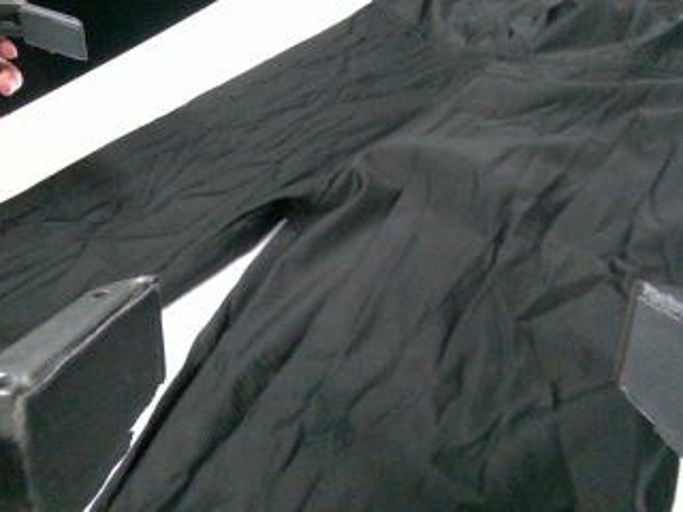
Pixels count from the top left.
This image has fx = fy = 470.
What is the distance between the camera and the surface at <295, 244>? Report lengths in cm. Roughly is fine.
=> 23 cm
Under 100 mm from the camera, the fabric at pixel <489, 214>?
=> no
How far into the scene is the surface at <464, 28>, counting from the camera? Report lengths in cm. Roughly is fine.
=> 33 cm
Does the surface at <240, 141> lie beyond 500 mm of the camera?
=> no
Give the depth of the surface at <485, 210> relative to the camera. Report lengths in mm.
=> 211 mm
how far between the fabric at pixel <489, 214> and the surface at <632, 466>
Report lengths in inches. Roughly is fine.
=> 4 in
